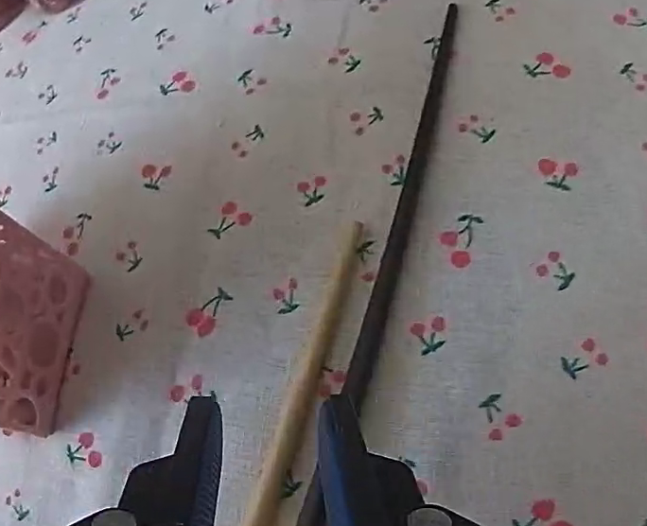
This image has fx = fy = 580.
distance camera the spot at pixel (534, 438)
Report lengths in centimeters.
Close to 15.0 centimeters.
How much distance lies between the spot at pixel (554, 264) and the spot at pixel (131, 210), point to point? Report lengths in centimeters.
Just about 15.4 centimeters.
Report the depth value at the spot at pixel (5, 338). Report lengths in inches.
Close to 6.6 inches.
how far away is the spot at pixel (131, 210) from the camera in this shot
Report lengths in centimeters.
21.6 centimeters or so.
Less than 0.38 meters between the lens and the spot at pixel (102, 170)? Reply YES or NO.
YES
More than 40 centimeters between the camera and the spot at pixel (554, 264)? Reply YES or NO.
NO
